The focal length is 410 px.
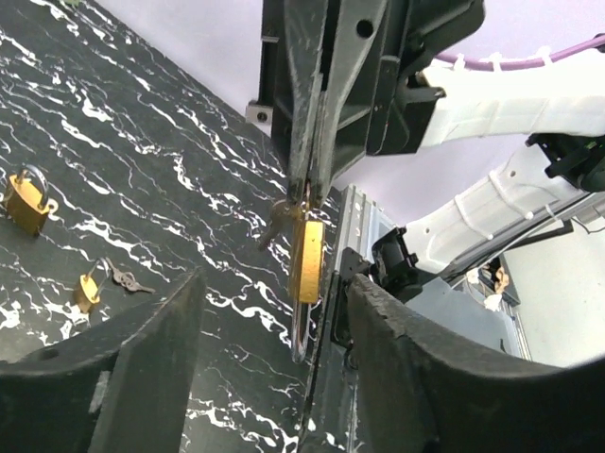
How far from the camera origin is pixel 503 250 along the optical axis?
87.2 cm

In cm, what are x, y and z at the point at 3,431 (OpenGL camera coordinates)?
(-3.6, -2.4, -4.6)

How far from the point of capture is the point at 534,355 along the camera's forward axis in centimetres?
258.9

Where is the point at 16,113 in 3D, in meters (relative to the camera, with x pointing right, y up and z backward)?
(-0.333, 0.131, -0.454)

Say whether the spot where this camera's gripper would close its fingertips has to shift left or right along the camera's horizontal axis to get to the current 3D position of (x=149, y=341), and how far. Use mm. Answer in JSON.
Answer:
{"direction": "left", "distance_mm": 23}

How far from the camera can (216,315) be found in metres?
0.477

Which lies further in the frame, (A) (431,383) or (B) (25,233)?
(B) (25,233)

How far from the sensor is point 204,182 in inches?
23.39

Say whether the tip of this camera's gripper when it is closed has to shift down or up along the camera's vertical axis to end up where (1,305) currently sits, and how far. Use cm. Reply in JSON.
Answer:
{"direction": "down", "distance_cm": 5.0}

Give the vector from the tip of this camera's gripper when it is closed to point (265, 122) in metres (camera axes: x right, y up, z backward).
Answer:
(-0.011, 0.079, -0.084)

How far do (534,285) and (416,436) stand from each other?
3.264 metres

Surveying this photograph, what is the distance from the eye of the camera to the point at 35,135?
454 millimetres

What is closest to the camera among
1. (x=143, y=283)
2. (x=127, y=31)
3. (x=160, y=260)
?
(x=143, y=283)

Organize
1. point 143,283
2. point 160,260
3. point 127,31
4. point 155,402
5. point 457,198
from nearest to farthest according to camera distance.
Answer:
1. point 155,402
2. point 143,283
3. point 160,260
4. point 457,198
5. point 127,31

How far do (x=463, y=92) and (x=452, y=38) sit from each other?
5.1cm

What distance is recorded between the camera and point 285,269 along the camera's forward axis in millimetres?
598

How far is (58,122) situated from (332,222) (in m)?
0.463

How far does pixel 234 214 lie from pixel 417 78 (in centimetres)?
34.0

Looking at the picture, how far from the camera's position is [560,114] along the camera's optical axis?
0.368 metres

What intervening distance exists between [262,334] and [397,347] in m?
0.437

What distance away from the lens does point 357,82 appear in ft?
0.677

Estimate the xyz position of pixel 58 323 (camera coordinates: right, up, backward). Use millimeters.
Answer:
(-224, -89, -360)

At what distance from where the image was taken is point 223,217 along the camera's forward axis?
0.576 meters

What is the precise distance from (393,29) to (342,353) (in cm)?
45.8

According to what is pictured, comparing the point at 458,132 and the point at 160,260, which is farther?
the point at 160,260

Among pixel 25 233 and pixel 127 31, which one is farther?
pixel 127 31

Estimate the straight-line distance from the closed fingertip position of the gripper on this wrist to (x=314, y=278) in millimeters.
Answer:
16
